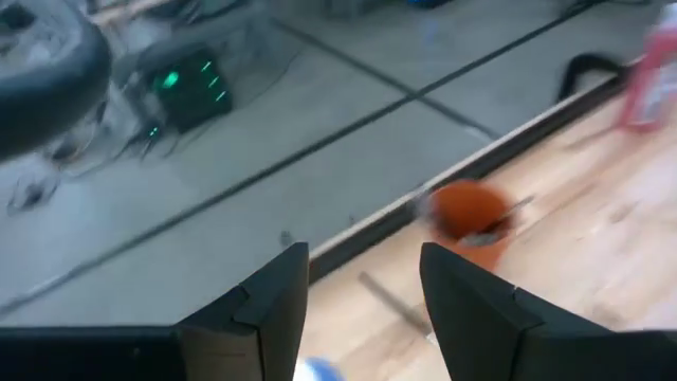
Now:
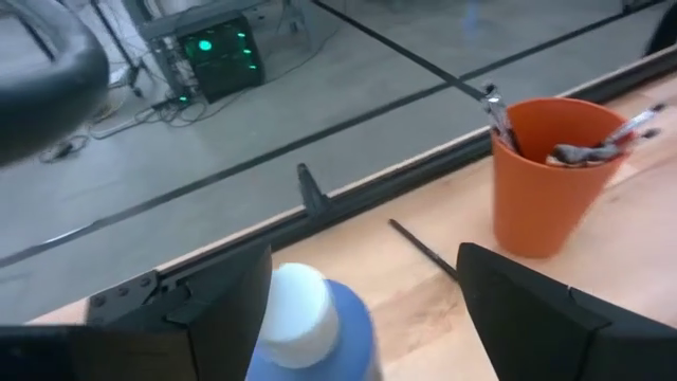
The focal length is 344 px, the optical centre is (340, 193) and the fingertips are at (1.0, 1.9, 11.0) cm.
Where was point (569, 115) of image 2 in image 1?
[472, 202]
